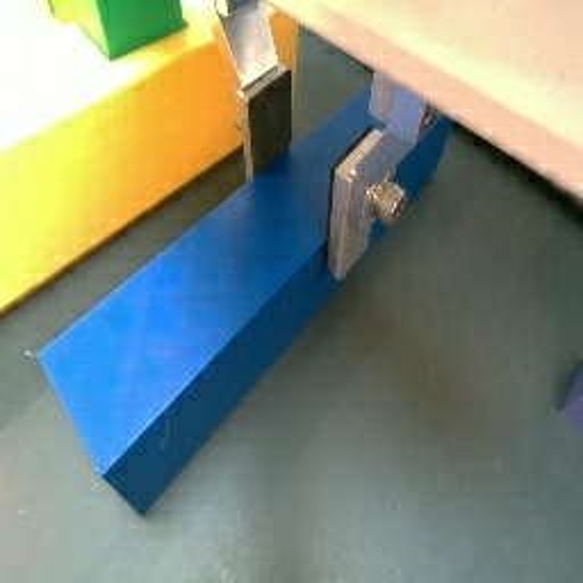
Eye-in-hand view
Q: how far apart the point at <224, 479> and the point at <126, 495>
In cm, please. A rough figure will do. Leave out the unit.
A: 4
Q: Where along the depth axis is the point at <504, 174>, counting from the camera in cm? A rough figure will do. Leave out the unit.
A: 22
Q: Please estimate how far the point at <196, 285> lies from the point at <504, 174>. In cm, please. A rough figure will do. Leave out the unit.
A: 20
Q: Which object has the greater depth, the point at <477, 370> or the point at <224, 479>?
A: point at <477, 370>
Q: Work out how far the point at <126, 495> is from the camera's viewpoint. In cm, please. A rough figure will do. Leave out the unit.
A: 10
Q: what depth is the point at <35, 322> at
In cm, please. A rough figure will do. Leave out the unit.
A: 15
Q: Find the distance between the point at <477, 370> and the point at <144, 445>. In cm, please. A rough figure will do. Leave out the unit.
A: 13
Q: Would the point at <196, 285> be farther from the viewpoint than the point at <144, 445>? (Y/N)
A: Y
